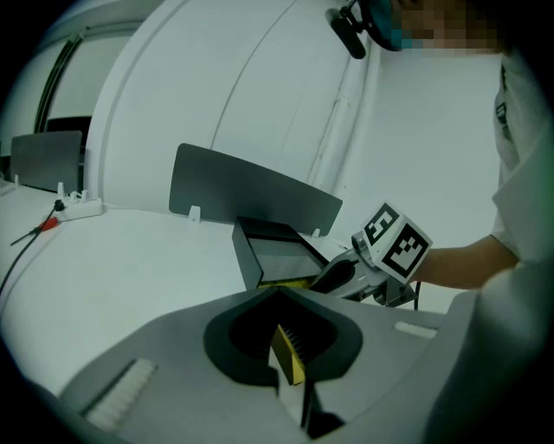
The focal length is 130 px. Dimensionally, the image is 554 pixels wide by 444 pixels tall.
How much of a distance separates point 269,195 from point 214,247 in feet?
0.944

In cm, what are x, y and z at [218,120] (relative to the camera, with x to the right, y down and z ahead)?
(-23.5, -40.3, 42.0)

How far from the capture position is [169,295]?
6.44 inches

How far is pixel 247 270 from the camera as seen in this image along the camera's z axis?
0.256 metres

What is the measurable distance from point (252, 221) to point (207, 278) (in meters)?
0.215

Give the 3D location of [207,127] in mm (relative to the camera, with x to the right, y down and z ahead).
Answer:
(-276, -370, 412)

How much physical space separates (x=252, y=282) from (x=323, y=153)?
2.172 feet

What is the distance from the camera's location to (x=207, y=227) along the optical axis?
1.384 feet

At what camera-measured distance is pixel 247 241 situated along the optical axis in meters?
0.277

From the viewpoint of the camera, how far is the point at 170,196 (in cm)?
35.9

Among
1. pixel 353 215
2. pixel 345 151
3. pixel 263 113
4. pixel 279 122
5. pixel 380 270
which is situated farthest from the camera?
pixel 353 215

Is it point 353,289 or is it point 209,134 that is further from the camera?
point 209,134

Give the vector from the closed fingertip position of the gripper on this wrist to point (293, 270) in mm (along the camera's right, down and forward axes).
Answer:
(27, 49, 157)

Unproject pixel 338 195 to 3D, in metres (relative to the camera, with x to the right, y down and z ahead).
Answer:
(0.368, -0.160, 0.746)

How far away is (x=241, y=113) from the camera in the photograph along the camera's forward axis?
443 mm

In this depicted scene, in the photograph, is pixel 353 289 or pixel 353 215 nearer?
pixel 353 289

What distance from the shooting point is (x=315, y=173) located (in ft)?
2.116

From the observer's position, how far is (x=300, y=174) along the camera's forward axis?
0.677 m

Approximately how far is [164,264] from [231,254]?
0.166m

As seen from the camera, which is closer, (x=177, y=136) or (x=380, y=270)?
(x=380, y=270)

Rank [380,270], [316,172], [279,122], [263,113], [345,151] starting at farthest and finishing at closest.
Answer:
[345,151]
[316,172]
[279,122]
[263,113]
[380,270]

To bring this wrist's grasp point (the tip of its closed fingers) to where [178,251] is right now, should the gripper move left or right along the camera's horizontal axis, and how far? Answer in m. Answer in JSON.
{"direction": "left", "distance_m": 0.247}

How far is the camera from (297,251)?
36.0 centimetres

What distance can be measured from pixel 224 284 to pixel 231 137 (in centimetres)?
53.6

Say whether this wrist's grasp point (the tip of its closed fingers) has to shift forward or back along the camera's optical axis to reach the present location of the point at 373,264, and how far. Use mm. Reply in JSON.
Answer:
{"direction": "forward", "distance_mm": 36}

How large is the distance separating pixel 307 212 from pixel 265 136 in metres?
0.407

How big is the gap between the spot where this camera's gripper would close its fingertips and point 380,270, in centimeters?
12.9
